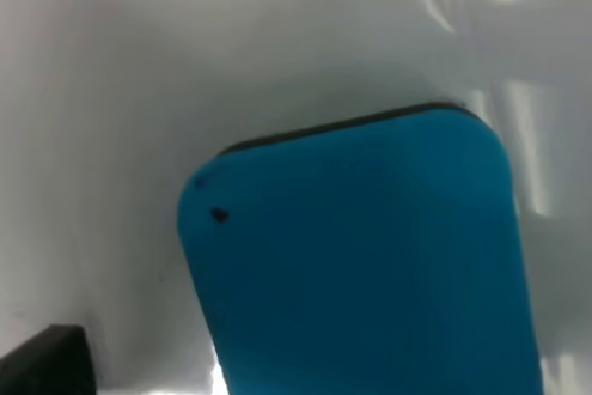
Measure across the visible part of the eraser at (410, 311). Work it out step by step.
Actual span ≈ 4.9 cm
Endpoints: (215, 343), (528, 293)
Span in pixels = √((528 − 215)² + (343 − 293)²) = 317 px
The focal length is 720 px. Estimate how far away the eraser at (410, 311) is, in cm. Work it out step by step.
Depth = focal length × actual span ÷ span in pixels = 720 × 4.9 ÷ 317 = 11.1 cm
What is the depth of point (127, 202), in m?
0.121
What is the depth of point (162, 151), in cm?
12.0
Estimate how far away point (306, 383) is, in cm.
11.3
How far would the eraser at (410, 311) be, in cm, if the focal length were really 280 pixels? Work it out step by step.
Depth = focal length × actual span ÷ span in pixels = 280 × 4.9 ÷ 317 = 4.3 cm
